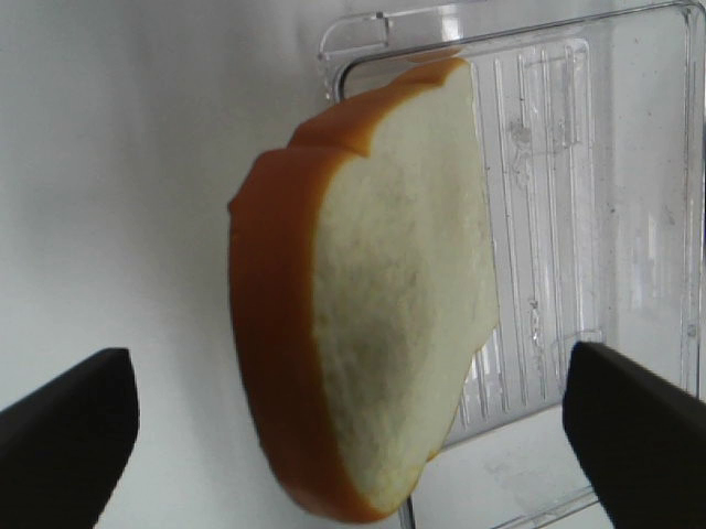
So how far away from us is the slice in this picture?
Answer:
It's about 11.2 centimeters away.
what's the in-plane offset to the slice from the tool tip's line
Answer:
Shift it 0.3 centimeters to the right and 2.2 centimeters up.
